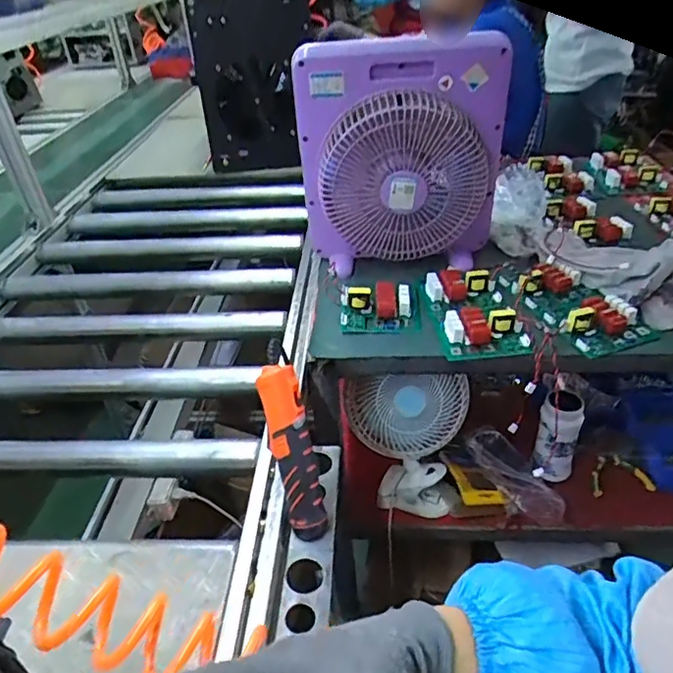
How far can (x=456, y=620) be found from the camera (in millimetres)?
345

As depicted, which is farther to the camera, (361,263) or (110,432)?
(110,432)

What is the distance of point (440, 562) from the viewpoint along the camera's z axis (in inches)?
41.53

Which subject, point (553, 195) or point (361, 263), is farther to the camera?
point (553, 195)

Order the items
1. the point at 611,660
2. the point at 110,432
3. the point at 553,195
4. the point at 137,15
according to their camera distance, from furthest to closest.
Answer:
the point at 137,15 > the point at 110,432 > the point at 553,195 > the point at 611,660

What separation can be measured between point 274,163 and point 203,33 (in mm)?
313

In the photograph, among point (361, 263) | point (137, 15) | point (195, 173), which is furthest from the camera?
point (137, 15)

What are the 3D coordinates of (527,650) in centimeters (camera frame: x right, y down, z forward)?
(11.3, 18.6, 32.7)

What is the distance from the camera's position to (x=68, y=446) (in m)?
0.715

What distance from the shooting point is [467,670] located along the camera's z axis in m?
0.333

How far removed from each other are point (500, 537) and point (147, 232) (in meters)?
1.015

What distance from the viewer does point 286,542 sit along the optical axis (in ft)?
1.981

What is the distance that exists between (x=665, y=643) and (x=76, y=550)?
0.543m

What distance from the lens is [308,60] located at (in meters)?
0.759

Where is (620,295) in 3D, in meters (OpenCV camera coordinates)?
(0.412, -0.059, 0.800)

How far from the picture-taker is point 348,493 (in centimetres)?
105.0

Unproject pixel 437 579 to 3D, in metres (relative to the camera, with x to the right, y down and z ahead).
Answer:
(0.195, 0.472, 1.072)

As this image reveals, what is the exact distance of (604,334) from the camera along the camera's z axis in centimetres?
76.6

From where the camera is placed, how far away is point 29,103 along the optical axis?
203.2 cm

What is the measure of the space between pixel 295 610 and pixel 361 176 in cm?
57.6

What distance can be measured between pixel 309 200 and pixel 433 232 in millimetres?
208

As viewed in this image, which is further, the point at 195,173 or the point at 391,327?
the point at 195,173

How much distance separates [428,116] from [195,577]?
636 millimetres
